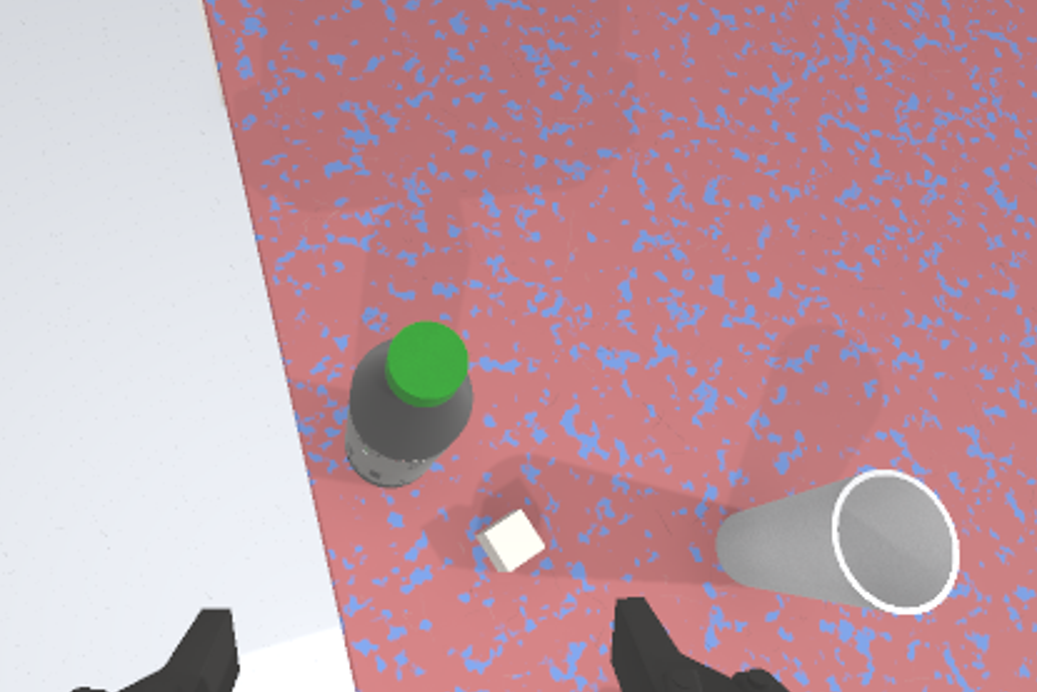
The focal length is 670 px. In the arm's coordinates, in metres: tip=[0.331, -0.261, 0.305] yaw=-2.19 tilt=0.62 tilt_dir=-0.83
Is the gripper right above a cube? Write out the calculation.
Cube: at (511, 540)
Spot straight below the gripper: (370, 599)
Gap right in the picture: about 0.076 m
Gap up in the picture: about 0.031 m
Picture right, in the arm's axes = (cos(yaw), sin(yaw)) = (cos(-2.19), sin(-2.19)) = (-0.580, -0.814)
Picture up, in the arm's axes = (-sin(yaw), cos(yaw)) = (0.814, -0.580)
Move = gap right * picture right + gap up * picture up = 0.076 * (-0.580, -0.814) + 0.031 * (0.814, -0.580) = (-0.019, -0.080) m
Target = tip + move = (0.331, -0.261) + (-0.019, -0.080) = (0.312, -0.341) m
Distance to move = sqrt((-0.019)^2 + (-0.080)^2) = 0.082 m
Lined up (within 0.02 m)? 0.082 >= 0.02, so no
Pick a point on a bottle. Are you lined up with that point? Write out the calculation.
Bottle: at (403, 423)
Spot straight below the gripper: (370, 599)
Gap right in the picture: about 0.004 m
Gap up in the picture: about 0.073 m
Picture right, in the arm's axes = (cos(yaw), sin(yaw)) = (cos(-2.19), sin(-2.19)) = (-0.580, -0.814)
Picture up, in the arm's axes = (-sin(yaw), cos(yaw)) = (0.814, -0.580)
Move = gap right * picture right + gap up * picture up = 0.004 * (-0.580, -0.814) + 0.073 * (0.814, -0.580) = (0.057, -0.046) m
Target = tip + move = (0.331, -0.261) + (0.057, -0.046) = (0.388, -0.307) m
Distance to move = sqrt(0.057^2 + (-0.046)^2) = 0.073 m
Lined up (within 0.02 m)? 0.073 >= 0.02, so no
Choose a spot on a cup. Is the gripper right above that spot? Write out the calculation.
Cup: at (873, 533)
Spot straight below the gripper: (370, 599)
Gap right in the picture: about 0.266 m
Gap up in the picture: about 0.031 m
Picture right, in the arm's axes = (cos(yaw), sin(yaw)) = (cos(-2.19), sin(-2.19)) = (-0.580, -0.814)
Picture up, in the arm's axes = (-sin(yaw), cos(yaw)) = (0.814, -0.580)
Move = gap right * picture right + gap up * picture up = 0.266 * (-0.580, -0.814) + 0.031 * (0.814, -0.580) = (-0.129, -0.235) m
Target = tip + move = (0.331, -0.261) + (-0.129, -0.235) = (0.202, -0.496) m
Distance to move = sqrt((-0.129)^2 + (-0.235)^2) = 0.268 m
Lined up (within 0.02 m)? 0.268 >= 0.02, so no
